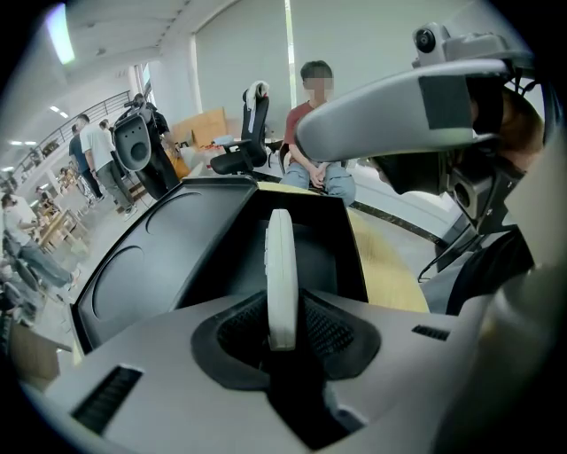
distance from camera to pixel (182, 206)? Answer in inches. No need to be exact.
6 inches
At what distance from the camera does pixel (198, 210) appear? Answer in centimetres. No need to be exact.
15 centimetres
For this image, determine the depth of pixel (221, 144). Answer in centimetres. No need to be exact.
137 centimetres
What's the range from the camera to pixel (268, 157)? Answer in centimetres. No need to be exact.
166 centimetres
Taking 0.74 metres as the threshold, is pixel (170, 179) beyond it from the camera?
yes
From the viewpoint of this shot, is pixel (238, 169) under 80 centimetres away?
no
